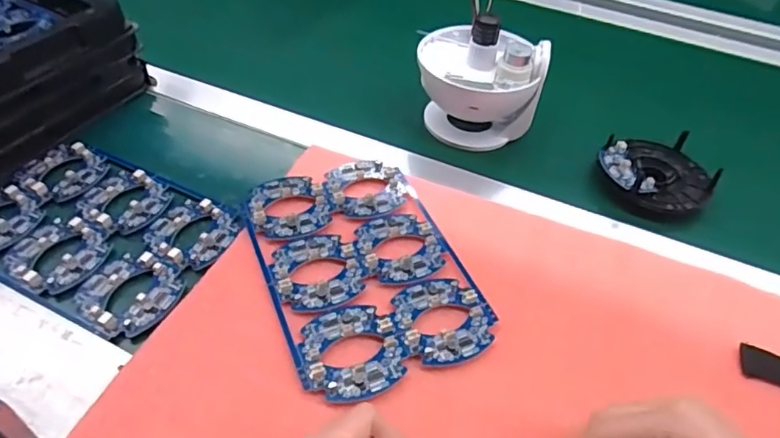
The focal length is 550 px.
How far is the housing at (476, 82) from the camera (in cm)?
54.0
